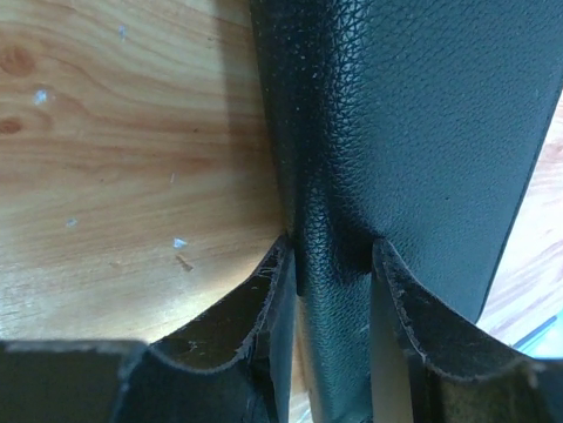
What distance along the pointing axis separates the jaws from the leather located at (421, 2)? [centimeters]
2.0 centimeters.
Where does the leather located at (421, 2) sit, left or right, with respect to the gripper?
Right.
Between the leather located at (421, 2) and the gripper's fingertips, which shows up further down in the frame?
The gripper's fingertips.
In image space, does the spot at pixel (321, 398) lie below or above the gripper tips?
Below.
